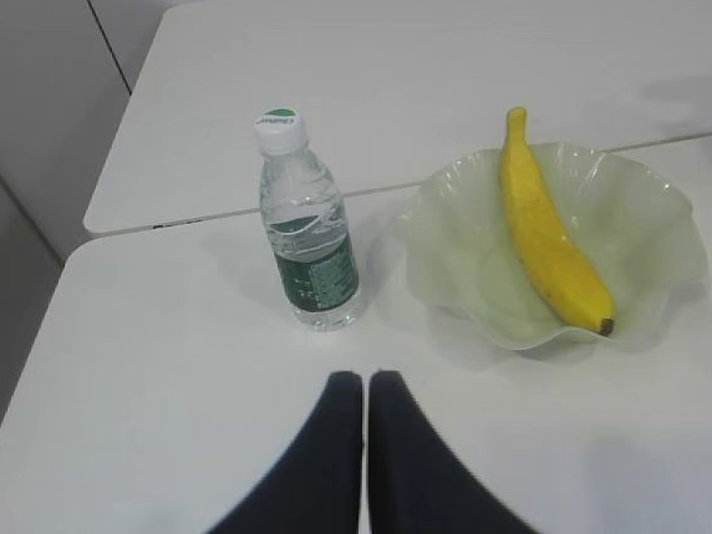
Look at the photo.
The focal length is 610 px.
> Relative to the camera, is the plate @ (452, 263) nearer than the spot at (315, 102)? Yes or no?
Yes.
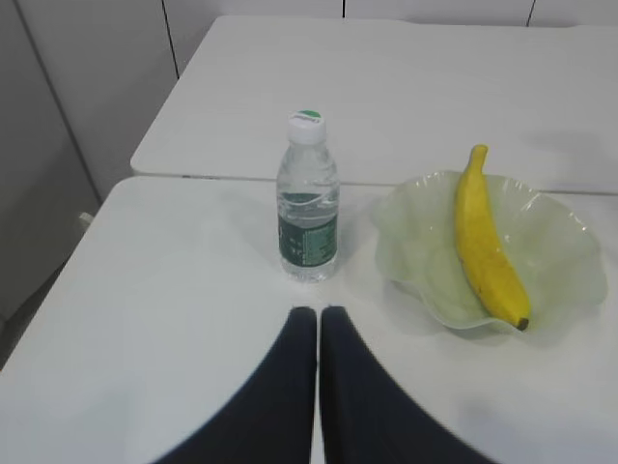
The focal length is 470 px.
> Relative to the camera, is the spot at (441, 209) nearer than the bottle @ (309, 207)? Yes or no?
No.
